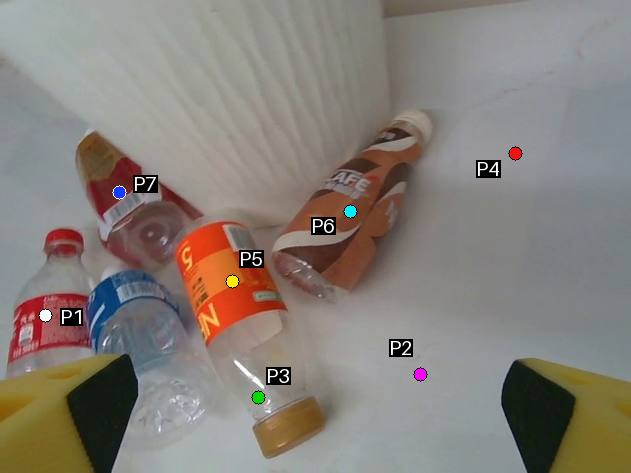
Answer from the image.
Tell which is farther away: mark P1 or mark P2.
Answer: Mark P1.
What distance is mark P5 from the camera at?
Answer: About 245 mm.
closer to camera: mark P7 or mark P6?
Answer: Mark P6.
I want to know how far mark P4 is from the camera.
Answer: About 291 mm.
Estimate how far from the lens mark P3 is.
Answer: About 229 mm.
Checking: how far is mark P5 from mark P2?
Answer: About 131 mm.
